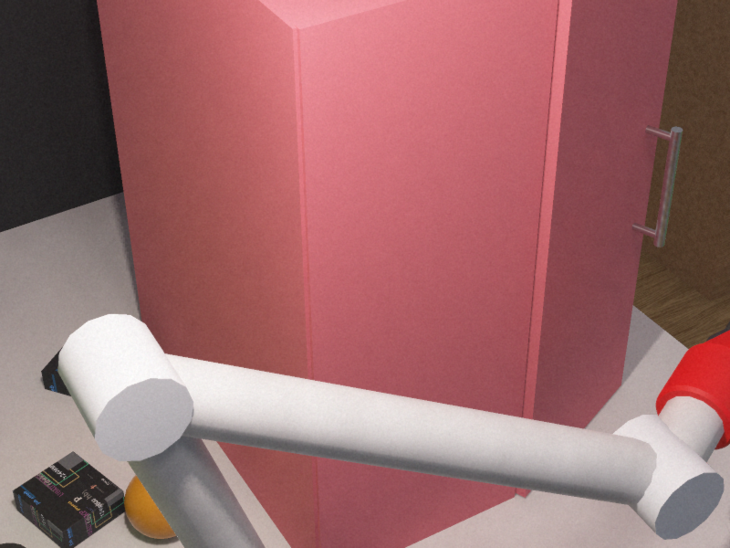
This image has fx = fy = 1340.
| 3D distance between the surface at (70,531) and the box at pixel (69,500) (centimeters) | 4 |
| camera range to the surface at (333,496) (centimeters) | 125 |
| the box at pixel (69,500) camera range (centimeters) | 136 |
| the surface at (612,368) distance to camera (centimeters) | 149 |
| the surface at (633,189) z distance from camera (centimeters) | 133 |
